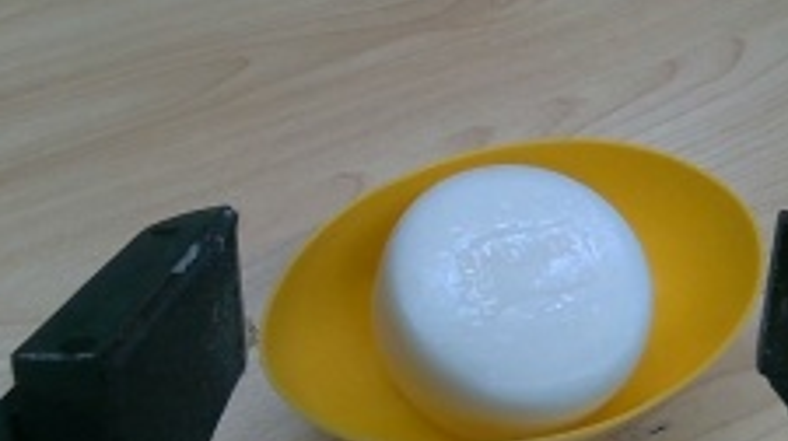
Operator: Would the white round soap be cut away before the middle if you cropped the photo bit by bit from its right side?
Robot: Yes
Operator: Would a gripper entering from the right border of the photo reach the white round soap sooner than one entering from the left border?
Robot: Yes
